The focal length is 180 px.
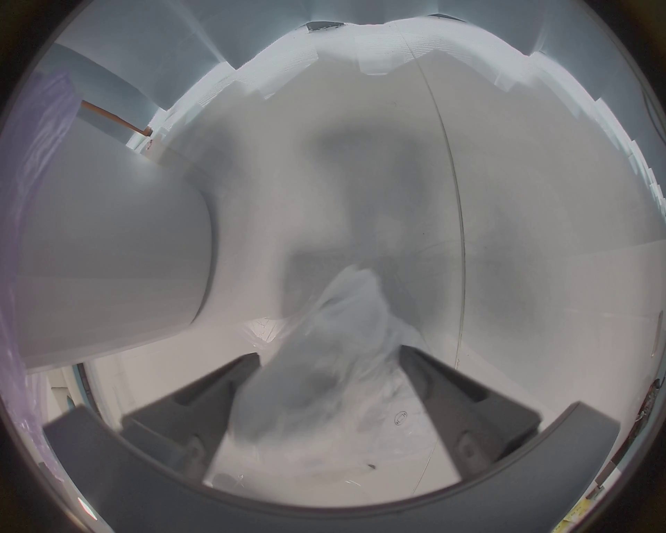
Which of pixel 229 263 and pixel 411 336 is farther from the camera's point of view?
pixel 229 263

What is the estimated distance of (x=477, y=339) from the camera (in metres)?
0.107

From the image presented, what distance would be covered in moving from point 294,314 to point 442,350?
4.67 inches

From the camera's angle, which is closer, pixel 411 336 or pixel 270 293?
pixel 411 336

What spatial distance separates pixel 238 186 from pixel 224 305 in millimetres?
120

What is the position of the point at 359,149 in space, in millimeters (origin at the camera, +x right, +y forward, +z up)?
(24, 135, 100)

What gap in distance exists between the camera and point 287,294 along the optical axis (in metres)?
0.143

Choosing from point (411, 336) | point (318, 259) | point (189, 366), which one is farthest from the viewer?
point (189, 366)

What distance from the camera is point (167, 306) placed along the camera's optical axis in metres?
0.109

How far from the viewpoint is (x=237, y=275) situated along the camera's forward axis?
0.508ft

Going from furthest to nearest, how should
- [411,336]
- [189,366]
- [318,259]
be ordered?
[189,366] > [318,259] > [411,336]

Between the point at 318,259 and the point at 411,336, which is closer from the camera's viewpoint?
the point at 411,336

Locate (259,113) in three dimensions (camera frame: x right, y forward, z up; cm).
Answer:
(-8.7, 16.6, 18.3)

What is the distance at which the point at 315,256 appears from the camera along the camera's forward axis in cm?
13.9

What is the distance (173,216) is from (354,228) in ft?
0.461

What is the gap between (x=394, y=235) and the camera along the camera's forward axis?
12.7cm

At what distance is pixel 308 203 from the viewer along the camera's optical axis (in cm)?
14.2

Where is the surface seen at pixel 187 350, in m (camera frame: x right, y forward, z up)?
(-0.178, 0.172, -0.102)

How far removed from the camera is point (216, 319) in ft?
0.524

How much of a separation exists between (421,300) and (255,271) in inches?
5.39

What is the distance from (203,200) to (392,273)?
19.2 cm

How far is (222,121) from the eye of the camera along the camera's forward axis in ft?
0.596

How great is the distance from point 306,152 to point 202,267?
0.139 m
